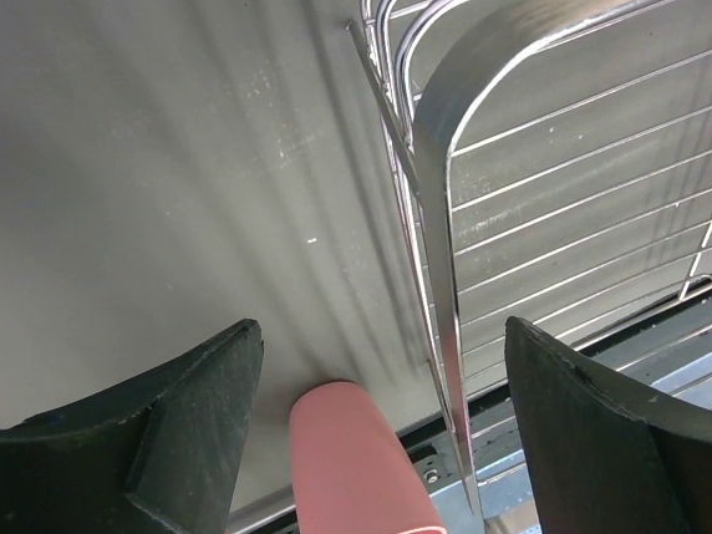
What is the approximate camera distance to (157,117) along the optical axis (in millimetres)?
174

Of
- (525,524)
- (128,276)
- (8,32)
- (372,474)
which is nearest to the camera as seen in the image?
(8,32)

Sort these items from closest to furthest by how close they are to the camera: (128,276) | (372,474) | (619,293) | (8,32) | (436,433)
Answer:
(8,32) < (128,276) < (372,474) < (619,293) < (436,433)

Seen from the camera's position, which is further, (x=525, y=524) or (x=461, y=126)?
(x=525, y=524)

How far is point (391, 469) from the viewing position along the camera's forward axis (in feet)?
0.879

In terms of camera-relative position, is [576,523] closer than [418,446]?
Yes

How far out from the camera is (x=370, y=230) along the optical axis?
0.792 ft

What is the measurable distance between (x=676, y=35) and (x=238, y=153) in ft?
0.686

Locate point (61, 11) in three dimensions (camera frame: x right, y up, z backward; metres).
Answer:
(-0.086, 0.075, -0.145)

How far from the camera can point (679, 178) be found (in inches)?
11.57

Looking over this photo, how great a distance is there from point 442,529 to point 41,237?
9.30 inches

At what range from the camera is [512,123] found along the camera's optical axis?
0.737 ft

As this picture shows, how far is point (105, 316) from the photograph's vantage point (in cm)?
22.5

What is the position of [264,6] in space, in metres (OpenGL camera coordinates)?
(-0.030, 0.086, -0.161)

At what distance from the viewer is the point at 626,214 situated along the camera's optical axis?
0.302 metres

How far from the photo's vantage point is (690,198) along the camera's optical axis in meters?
0.310

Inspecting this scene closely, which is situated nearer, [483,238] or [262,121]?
[262,121]

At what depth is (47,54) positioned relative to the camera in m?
0.151

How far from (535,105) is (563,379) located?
16.3 cm

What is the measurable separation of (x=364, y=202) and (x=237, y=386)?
0.407ft

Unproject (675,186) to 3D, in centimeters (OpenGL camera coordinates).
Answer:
(20.4, 5.2, -29.9)

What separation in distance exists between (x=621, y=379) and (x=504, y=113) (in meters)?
0.157

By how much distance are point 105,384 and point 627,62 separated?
30.2 centimetres
